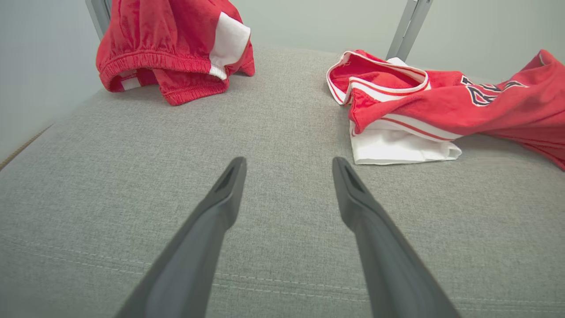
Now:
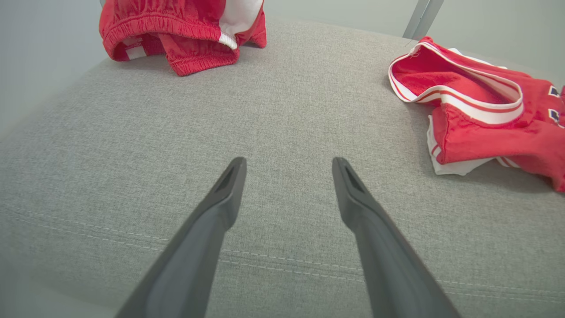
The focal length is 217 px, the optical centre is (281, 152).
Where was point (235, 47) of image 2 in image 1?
[224, 77]
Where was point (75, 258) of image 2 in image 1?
[69, 285]
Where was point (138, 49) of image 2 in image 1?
[133, 80]
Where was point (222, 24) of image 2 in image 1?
[212, 57]
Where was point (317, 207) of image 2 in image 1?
[302, 228]
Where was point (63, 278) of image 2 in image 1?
[57, 306]
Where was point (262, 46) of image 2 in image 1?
[250, 74]
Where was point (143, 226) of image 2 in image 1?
[136, 252]
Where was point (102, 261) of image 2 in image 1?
[96, 288]
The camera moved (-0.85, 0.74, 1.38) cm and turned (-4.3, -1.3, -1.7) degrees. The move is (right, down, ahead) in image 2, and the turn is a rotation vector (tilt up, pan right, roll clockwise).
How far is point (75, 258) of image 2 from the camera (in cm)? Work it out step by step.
Match in image 1: (69, 285)
Lens distortion: too large to triangulate
Estimated depth: about 16.1 cm
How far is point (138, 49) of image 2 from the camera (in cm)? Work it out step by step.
Match in image 1: (133, 80)
Lens distortion: small
Corrected for the turn = (133, 80) rotated by (4.3, 1.3, 1.7) degrees = (138, 58)
Parallax in y = 58 - 49 = 9 px, too small to triangulate
Estimated depth: about 26.7 cm
